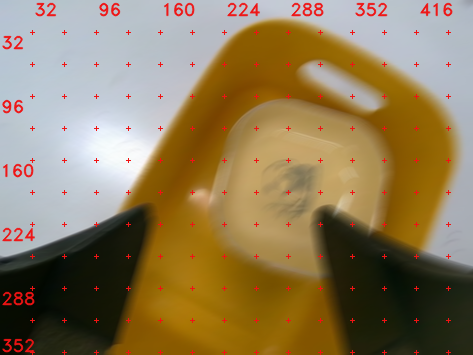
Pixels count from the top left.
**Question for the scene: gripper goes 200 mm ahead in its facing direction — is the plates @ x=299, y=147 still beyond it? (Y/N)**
N

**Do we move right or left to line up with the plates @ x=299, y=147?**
With the gripper as reference, the plates @ x=299, y=147 sits to the right.

